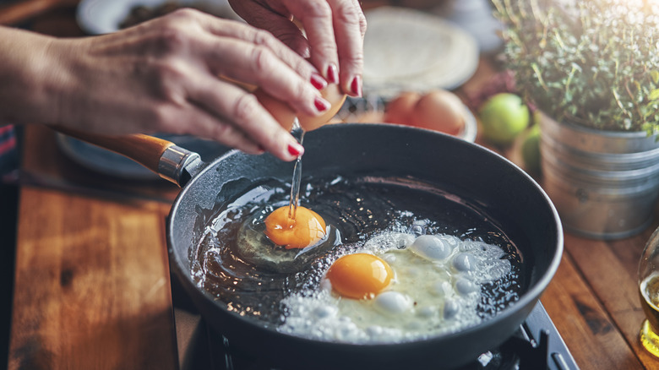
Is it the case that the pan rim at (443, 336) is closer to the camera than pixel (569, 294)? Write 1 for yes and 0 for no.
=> 1
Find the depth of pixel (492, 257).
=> About 23.6 inches
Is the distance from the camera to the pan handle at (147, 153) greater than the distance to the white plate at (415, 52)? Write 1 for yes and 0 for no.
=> 0
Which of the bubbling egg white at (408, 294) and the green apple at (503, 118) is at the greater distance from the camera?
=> The green apple
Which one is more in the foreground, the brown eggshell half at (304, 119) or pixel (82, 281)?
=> The brown eggshell half at (304, 119)
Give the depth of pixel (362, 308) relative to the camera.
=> About 22.1 inches
